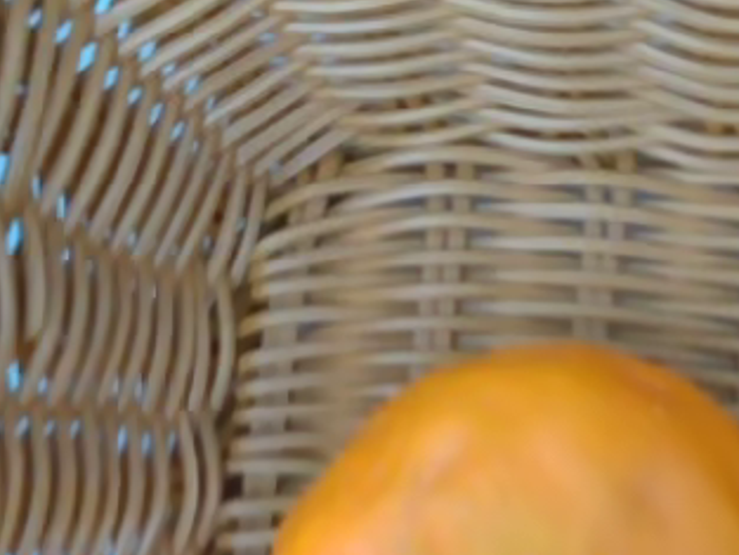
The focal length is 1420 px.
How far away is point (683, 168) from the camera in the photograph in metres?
0.217

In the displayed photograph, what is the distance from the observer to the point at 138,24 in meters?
0.195

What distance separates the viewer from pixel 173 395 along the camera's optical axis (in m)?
0.215

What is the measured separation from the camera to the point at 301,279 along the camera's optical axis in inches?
8.79

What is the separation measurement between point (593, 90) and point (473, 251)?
0.101ft

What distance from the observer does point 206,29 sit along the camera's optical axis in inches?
7.71

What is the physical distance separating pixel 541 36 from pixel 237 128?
47mm

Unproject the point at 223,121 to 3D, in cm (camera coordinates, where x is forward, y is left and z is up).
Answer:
(21.1, 2.1, 2.2)

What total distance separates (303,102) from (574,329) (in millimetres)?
53

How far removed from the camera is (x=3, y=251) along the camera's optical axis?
0.597 ft

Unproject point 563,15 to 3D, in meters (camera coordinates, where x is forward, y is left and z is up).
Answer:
(0.192, -0.026, 0.035)

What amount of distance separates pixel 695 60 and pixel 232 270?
0.254 feet

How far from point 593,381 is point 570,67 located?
0.158ft

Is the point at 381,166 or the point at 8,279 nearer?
the point at 8,279

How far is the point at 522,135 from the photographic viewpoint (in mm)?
217

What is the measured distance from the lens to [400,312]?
0.221 metres

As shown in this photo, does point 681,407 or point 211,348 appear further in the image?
point 211,348

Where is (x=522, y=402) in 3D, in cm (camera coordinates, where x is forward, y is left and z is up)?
(17.6, -1.9, -1.6)

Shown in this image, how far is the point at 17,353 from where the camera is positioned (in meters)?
0.186

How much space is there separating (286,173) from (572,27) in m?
0.053

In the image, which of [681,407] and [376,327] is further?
[376,327]
